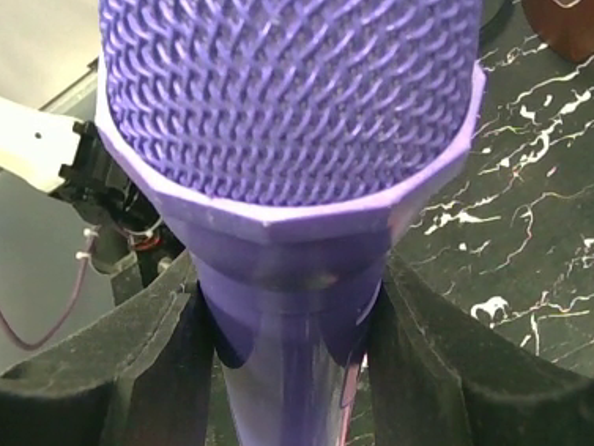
the point at (493, 292) distance from viewpoint: 49.5cm.
the point at (561, 89)-the point at (197, 224) closer to camera: The point at (197, 224).
range the point at (128, 331) to the point at (197, 224): 2.6cm.
the point at (473, 174) to the point at (128, 331) depth separation: 45.1cm.
